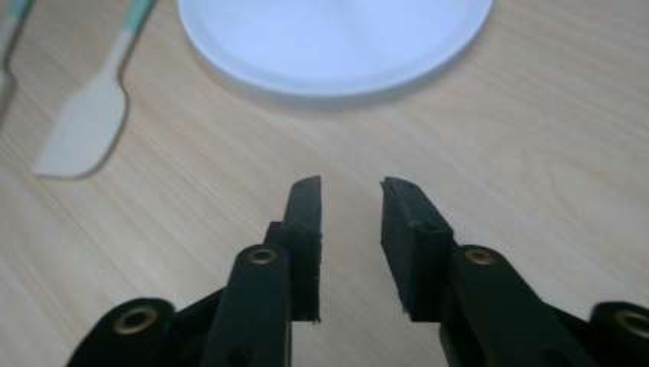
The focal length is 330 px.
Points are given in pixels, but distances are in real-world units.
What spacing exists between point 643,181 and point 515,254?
78mm

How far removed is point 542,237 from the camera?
0.156 meters

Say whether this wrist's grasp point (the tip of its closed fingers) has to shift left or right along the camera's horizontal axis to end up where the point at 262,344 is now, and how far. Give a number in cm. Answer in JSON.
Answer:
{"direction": "left", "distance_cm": 1.8}

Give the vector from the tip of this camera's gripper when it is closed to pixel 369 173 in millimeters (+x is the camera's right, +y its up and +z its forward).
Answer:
(15, 12, 62)

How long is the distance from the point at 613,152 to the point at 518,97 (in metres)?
0.054

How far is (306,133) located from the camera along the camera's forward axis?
18.6 cm

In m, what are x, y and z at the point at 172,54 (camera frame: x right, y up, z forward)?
(-0.099, 0.084, 0.216)

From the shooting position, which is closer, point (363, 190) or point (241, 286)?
point (241, 286)

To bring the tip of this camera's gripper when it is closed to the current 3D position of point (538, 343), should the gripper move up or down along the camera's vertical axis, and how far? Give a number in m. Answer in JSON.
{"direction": "down", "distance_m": 0.018}

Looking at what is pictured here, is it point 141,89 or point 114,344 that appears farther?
point 141,89

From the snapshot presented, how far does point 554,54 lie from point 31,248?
1.016ft

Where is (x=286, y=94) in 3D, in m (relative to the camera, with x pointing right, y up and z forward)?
(-0.020, 0.049, 0.185)

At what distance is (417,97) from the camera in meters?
0.191

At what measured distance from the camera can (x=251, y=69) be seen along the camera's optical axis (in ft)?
0.631

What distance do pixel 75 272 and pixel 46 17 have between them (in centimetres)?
19.4

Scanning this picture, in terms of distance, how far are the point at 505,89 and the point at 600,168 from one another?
6.3 cm

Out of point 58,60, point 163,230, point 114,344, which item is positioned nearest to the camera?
point 114,344

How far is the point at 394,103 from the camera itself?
190 millimetres

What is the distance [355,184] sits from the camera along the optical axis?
17.3 centimetres

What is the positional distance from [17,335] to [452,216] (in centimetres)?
21.1

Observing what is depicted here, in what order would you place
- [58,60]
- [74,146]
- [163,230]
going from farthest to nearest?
1. [58,60]
2. [74,146]
3. [163,230]

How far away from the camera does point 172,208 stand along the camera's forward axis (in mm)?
173

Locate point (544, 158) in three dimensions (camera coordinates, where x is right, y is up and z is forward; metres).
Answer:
(0.115, 0.013, 0.172)

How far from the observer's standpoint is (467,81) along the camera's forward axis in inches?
7.61

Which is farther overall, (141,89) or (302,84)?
(141,89)

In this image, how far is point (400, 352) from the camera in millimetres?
142

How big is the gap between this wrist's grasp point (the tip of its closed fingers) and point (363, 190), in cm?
6.0
